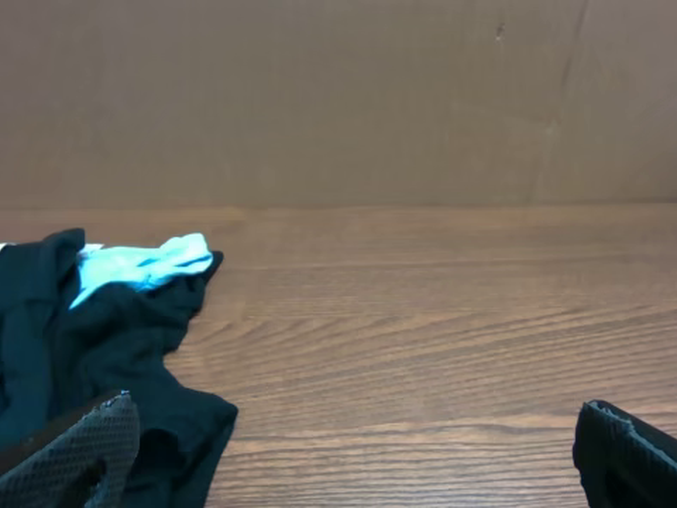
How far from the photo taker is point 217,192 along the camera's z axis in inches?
23.45

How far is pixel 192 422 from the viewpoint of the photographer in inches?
11.22

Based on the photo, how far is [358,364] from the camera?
353 mm

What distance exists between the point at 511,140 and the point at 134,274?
1.573 ft

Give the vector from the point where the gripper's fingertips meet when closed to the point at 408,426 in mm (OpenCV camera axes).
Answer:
(43, 81, 207)

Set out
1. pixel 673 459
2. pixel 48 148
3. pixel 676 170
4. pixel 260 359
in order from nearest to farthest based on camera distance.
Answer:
pixel 673 459, pixel 260 359, pixel 48 148, pixel 676 170

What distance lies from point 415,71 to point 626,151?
1.103ft

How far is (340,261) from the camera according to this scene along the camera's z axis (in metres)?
0.491

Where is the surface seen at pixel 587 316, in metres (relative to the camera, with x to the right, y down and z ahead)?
(0.231, 0.058, 0.413)

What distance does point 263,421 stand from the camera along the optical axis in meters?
0.304

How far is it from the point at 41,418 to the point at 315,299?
8.85 inches

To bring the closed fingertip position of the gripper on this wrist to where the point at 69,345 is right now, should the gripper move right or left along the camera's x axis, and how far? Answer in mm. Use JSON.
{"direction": "left", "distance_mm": 184}

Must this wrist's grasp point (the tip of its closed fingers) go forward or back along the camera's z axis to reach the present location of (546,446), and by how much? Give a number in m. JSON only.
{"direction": "forward", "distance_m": 0.193}

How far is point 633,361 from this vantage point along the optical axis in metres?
0.360

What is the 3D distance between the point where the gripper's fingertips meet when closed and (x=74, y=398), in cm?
26.2

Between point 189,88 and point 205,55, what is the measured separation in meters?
0.041

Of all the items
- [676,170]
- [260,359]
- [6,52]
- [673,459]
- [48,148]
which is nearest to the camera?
[673,459]

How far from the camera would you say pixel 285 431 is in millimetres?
298

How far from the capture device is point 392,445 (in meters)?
0.289

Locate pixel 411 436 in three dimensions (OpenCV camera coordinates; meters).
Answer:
(0.047, 0.119, 0.294)

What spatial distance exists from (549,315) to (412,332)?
134 mm

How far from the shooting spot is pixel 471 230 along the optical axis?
56.7 centimetres

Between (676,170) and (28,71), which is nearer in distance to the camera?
(28,71)

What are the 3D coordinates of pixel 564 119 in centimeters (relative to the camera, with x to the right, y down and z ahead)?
(29.9, -17.8, 58.8)

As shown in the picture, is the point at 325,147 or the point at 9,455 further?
the point at 325,147

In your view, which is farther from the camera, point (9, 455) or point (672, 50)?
point (672, 50)

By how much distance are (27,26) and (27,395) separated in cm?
40.2
